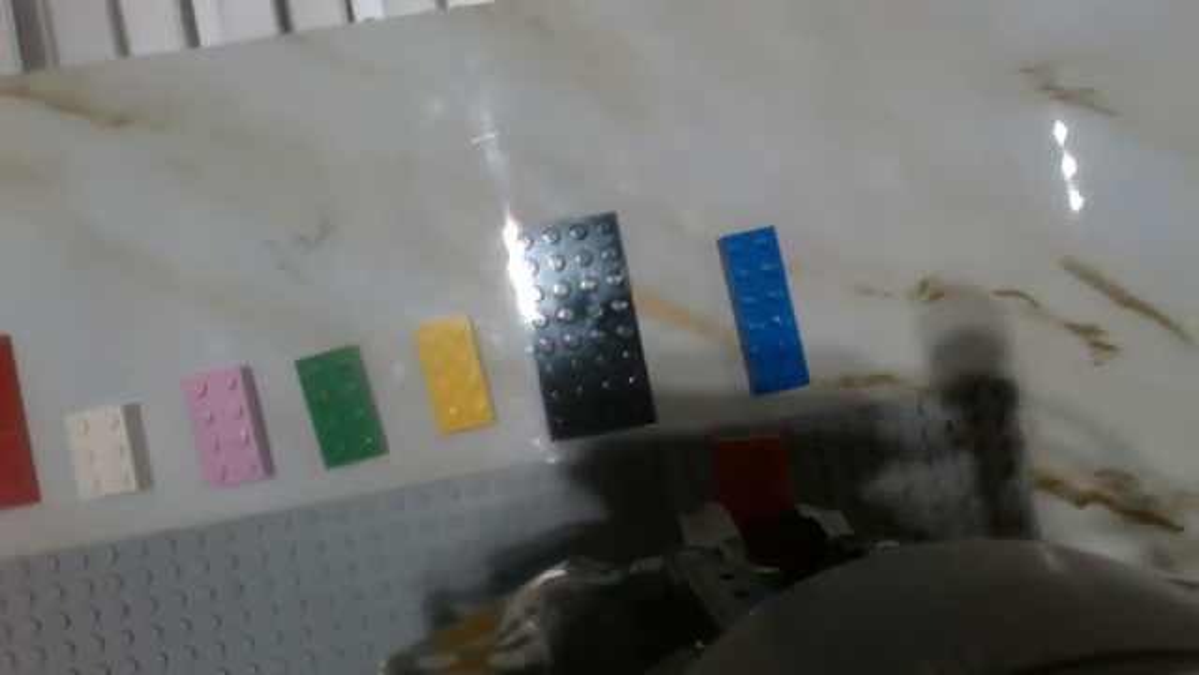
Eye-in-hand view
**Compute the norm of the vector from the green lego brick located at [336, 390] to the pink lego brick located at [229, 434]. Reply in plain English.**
The 3D distance between the green lego brick located at [336, 390] and the pink lego brick located at [229, 434] comes to 3.1 centimeters.

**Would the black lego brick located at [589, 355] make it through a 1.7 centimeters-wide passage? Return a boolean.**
false

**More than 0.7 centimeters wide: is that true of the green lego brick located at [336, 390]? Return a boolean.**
true

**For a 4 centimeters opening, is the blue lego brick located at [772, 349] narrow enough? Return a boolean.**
true

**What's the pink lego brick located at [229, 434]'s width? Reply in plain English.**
The width across the pink lego brick located at [229, 434] works out to 1.8 centimeters.

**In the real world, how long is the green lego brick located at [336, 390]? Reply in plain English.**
From one end to the other, the green lego brick located at [336, 390] is roughly 3.1 centimeters.

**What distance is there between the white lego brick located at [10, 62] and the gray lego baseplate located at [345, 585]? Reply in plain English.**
The gray lego baseplate located at [345, 585] lies at a distance from the white lego brick located at [10, 62] of about 17.7 centimeters.

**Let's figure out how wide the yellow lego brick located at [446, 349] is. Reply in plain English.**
For the yellow lego brick located at [446, 349], the width is 1.6 centimeters.

